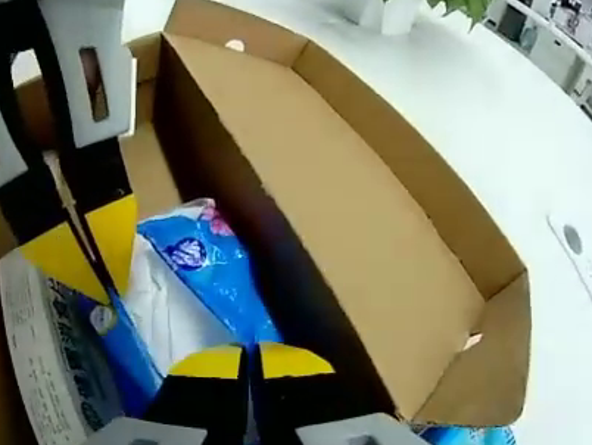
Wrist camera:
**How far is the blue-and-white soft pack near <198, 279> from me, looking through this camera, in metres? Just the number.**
0.130

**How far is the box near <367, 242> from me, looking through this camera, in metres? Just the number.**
0.141

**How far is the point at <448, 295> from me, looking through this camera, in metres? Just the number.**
0.158

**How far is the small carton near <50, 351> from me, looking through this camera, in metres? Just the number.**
0.095

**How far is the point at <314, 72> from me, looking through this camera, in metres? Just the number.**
0.286

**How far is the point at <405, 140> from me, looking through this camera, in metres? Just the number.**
0.233

